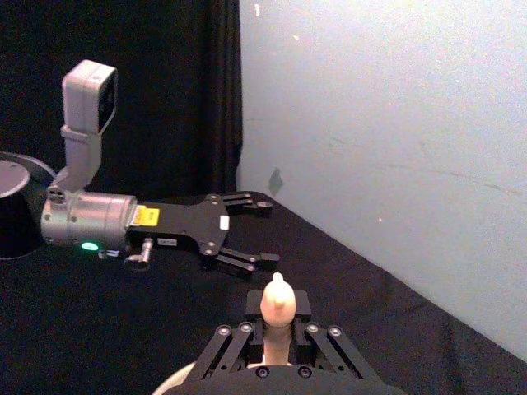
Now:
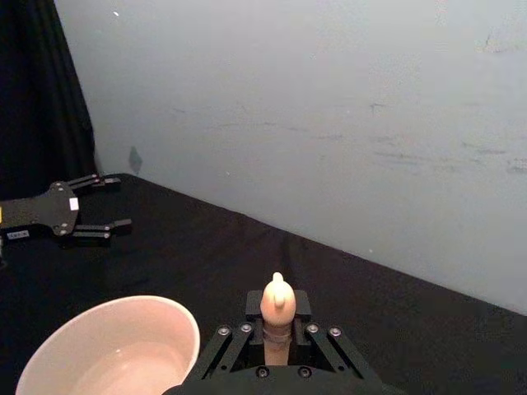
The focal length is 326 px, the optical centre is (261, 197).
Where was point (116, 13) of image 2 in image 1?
[296, 37]
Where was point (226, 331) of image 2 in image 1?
on the gripper
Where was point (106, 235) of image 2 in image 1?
[250, 268]
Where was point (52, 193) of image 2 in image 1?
[206, 206]
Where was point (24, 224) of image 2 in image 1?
[175, 232]
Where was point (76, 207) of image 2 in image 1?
[225, 227]
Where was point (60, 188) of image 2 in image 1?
[214, 201]
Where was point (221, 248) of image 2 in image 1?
[360, 309]
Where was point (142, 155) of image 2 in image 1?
[284, 179]
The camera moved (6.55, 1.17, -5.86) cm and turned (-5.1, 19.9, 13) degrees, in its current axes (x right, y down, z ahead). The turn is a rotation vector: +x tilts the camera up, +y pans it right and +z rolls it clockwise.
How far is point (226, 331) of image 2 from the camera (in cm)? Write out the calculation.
Match in image 1: it moves with the camera, so can't triangulate
Depth ≈ 13.0 cm
